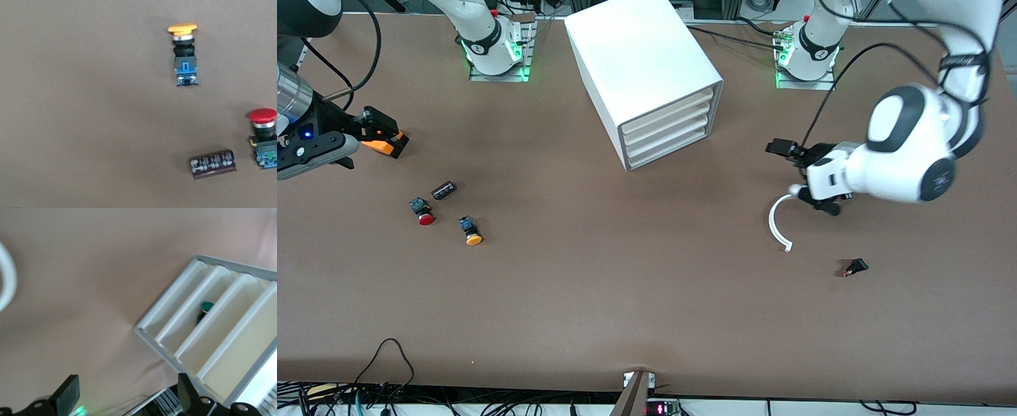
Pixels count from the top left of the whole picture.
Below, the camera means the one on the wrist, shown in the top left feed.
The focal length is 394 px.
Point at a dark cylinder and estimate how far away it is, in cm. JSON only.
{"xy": [213, 163], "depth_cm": 54.0}
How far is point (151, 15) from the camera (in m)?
0.541
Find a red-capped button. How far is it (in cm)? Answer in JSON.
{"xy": [265, 136], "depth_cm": 53.7}
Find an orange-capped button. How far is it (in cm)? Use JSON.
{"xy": [184, 53], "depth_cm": 51.8}
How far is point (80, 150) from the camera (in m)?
0.572
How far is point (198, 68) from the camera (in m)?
0.548
